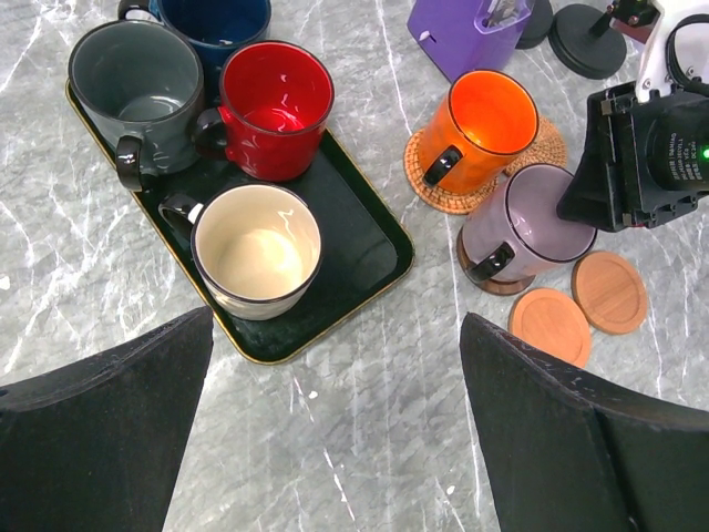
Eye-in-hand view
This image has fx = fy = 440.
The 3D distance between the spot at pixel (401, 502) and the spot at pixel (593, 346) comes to 249 millimeters.
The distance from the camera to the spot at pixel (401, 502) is 354 millimeters.
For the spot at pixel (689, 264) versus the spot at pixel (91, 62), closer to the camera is the spot at pixel (91, 62).
